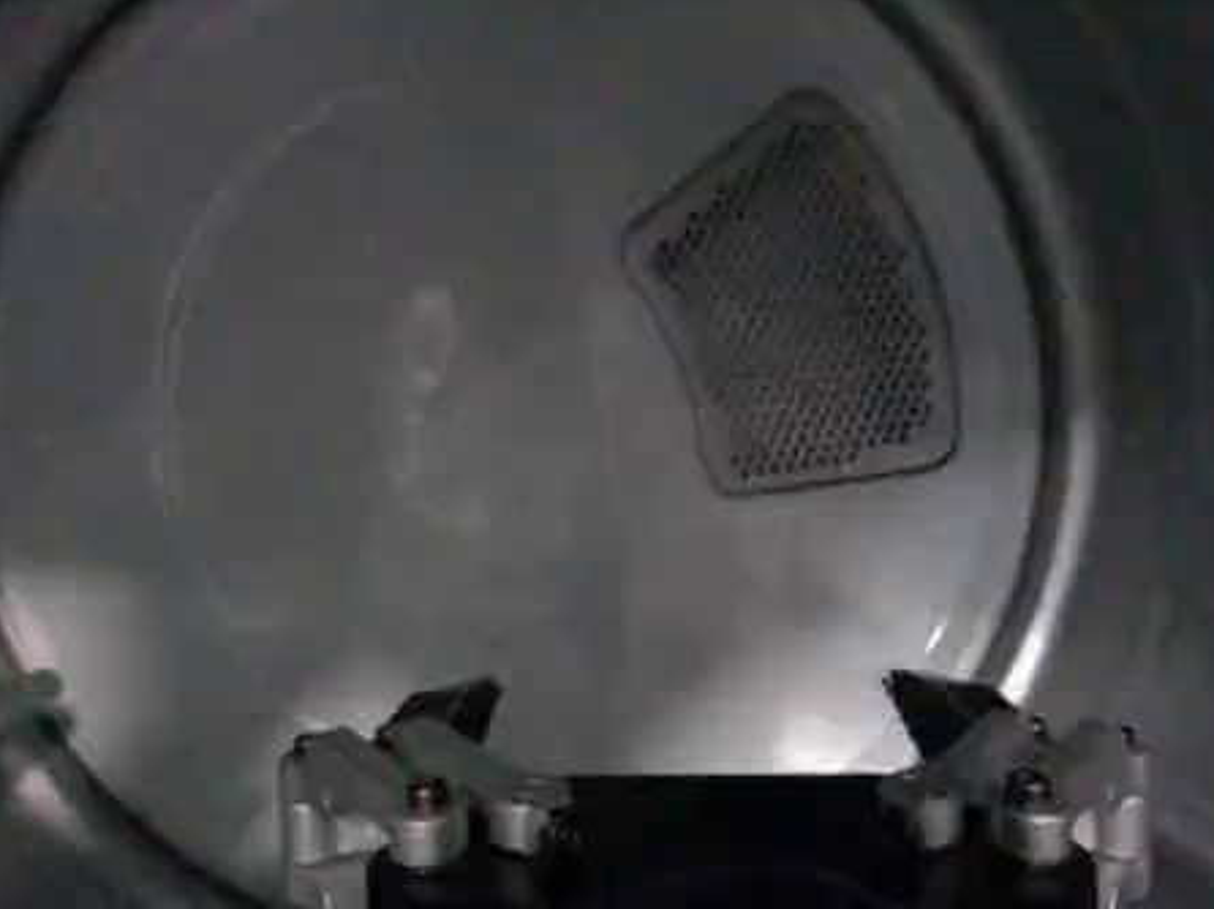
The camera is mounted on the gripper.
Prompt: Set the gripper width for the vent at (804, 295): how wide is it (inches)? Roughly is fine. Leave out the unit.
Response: 7

